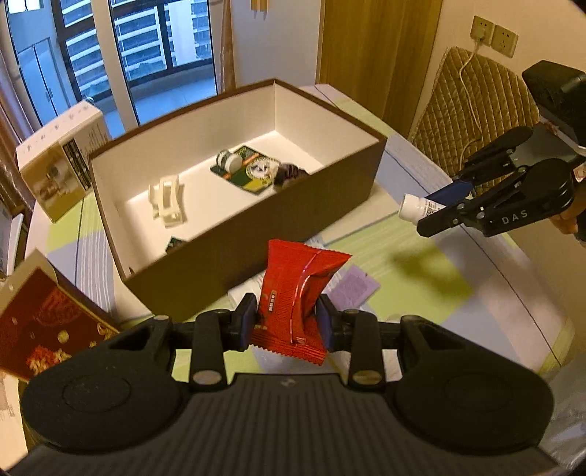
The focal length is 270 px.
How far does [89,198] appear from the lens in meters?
0.421

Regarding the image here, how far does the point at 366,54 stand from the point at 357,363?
90.1cm

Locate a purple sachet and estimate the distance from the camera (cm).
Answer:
(357, 287), 32.8 cm

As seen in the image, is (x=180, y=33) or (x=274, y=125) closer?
(x=274, y=125)

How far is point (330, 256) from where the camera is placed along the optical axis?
5.60 inches

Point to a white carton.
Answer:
(59, 154)

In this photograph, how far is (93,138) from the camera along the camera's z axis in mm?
374

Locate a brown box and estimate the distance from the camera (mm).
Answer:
(322, 205), 343 mm

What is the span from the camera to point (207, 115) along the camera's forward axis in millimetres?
415

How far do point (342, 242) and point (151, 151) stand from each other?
332mm

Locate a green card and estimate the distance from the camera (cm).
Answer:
[249, 172], 45.8 cm

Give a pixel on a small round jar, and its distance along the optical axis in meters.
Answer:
[229, 161], 0.437 meters

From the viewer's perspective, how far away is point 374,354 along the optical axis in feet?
0.231

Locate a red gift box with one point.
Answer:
(40,326)

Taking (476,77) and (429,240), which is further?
(476,77)

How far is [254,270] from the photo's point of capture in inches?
13.28

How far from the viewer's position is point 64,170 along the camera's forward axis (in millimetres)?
351

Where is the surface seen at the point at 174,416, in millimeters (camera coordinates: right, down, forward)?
(-25, 39, 46)

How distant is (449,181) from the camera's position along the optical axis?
48.1 cm

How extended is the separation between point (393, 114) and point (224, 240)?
0.981 meters

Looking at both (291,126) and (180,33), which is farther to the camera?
(180,33)

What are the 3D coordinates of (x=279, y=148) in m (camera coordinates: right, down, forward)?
(-0.020, -0.167, 0.506)

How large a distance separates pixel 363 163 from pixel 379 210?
4.40 inches
